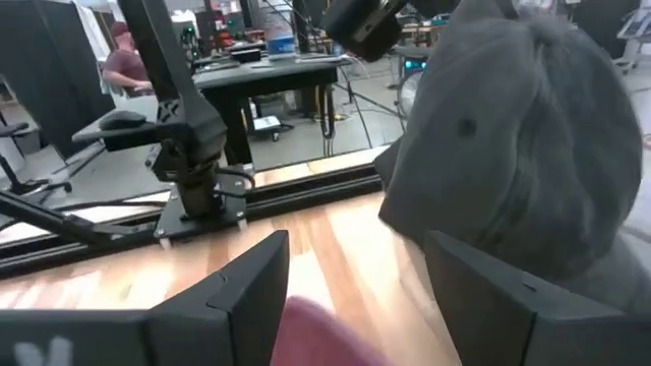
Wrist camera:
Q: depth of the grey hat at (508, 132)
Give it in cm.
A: 16.9 cm
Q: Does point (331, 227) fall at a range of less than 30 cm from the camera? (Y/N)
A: N
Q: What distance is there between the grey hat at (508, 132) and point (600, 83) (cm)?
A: 5.5 cm
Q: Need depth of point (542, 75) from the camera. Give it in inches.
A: 6.5 in
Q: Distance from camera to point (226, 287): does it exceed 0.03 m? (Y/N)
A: Y
